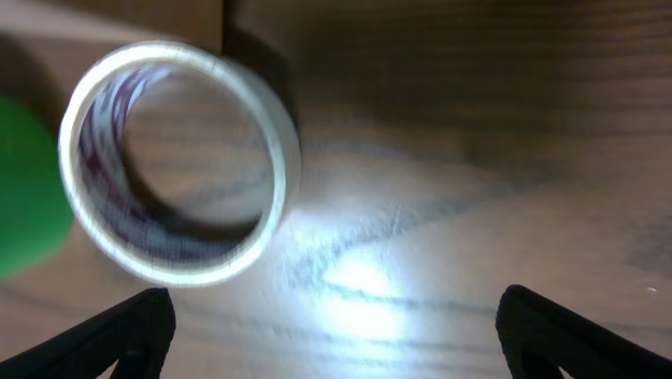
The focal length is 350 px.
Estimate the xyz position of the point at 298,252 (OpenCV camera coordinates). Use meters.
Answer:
(-0.017, 0.028, 0.156)

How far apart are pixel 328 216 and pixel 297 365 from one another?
7.9cm

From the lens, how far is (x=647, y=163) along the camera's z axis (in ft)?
0.422

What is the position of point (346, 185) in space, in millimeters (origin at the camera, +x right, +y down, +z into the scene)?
(4, -2, 146)

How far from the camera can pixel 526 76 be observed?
5.00 inches

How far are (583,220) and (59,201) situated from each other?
224 mm

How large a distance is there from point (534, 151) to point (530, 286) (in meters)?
0.057

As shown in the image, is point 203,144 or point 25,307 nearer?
point 203,144

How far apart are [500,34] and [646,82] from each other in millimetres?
53

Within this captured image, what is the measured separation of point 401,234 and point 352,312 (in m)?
0.044

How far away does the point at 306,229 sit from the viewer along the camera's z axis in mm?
153

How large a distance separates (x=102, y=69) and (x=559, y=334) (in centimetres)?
15.7

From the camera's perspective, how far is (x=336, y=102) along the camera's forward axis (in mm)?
138

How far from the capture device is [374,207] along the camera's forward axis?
14.6 cm

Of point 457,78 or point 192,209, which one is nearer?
point 457,78

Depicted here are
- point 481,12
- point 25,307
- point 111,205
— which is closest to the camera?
point 481,12

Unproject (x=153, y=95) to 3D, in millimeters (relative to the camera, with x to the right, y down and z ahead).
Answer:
(-78, -40, 147)

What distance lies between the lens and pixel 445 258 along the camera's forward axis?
0.484ft

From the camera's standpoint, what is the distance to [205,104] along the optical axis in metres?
0.145

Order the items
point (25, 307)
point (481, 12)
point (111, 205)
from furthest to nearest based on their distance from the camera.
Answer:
point (25, 307), point (111, 205), point (481, 12)

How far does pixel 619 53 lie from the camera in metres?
0.121

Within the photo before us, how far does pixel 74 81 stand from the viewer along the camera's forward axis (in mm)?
150

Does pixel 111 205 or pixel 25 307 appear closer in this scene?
pixel 111 205
